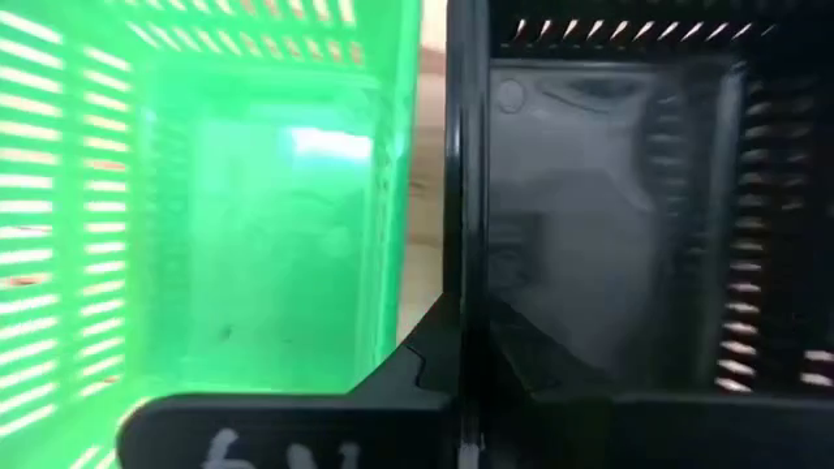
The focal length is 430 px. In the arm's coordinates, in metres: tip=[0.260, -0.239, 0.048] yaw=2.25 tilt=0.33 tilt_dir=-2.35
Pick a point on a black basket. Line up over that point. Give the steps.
Black basket: pixel (613, 222)
Spot straight below the gripper: (448, 277)
Gap right in the image ≈ 0.065 m
Gap up in the image ≈ 0.022 m
Image right, in the arm's axes = (cos(yaw), sin(yaw)) = (cos(2.25), sin(2.25)) = (-0.628, 0.778)
Image up, in the arm's axes = (-sin(yaw), cos(yaw)) = (-0.778, -0.628)
Move = gap right × image right + gap up × image up = 0.065 × (-0.628, 0.778) + 0.022 × (-0.778, -0.628) = (-0.058, 0.037) m
New position = tip + move = (0.260, -0.239) + (-0.058, 0.037) = (0.202, -0.202) m
Distance to move = √((-0.058)² + 0.037²) = 0.069 m
Lined up before moving (within 0.02 m)? 0.069 ≥ 0.02, so no
